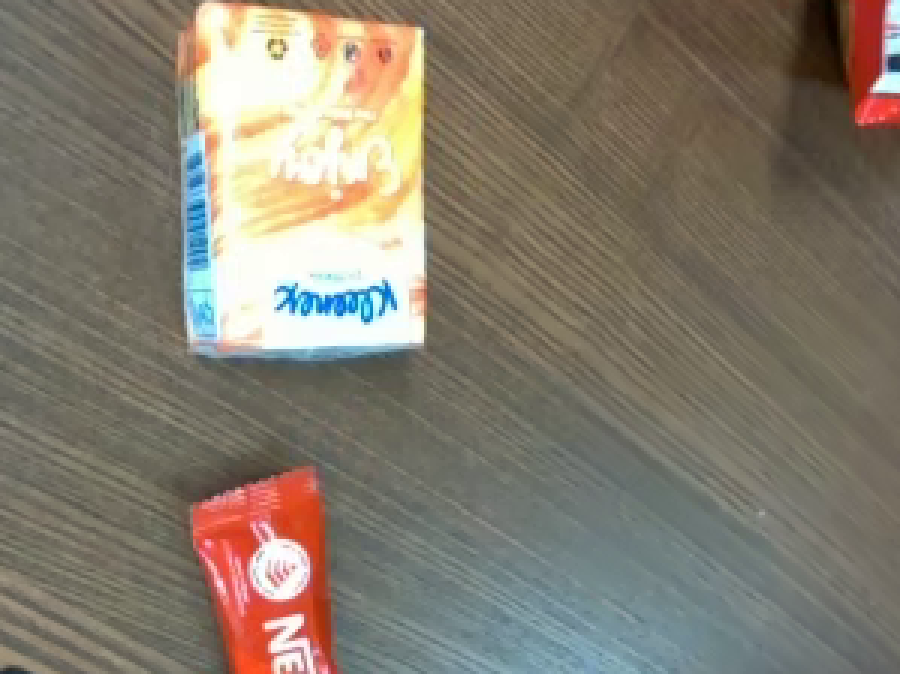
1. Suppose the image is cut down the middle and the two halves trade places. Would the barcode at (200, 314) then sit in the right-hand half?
Yes
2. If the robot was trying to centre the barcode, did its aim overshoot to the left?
No
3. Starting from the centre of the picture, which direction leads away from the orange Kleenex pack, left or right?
Right
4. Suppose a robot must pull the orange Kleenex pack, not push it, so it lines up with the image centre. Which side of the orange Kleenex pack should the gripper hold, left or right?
Right
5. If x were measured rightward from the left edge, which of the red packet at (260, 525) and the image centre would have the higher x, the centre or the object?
The centre
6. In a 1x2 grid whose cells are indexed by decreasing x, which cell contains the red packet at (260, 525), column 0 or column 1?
Column 1
